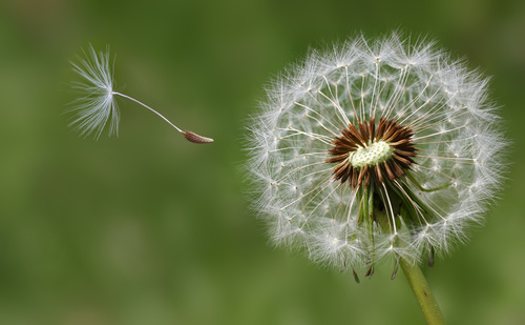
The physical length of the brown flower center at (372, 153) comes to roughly 1.5 cm.
